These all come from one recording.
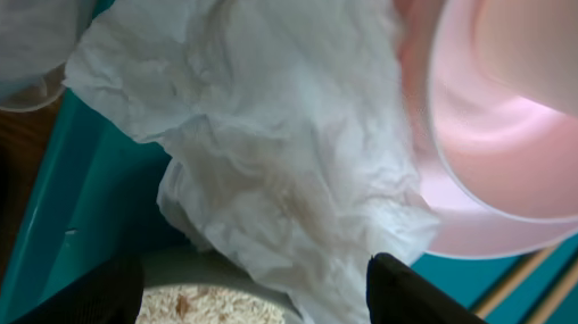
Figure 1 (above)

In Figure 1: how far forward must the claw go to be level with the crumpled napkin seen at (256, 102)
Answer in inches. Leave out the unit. 1.8
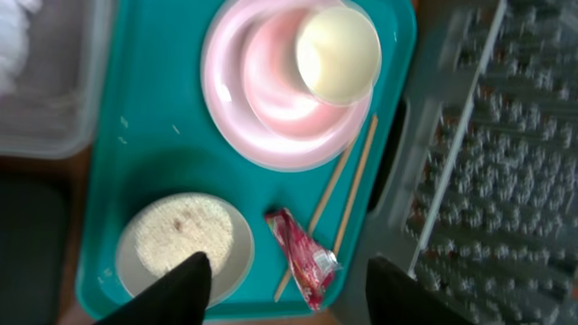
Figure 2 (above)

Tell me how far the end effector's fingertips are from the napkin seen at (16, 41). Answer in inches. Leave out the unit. 10.7
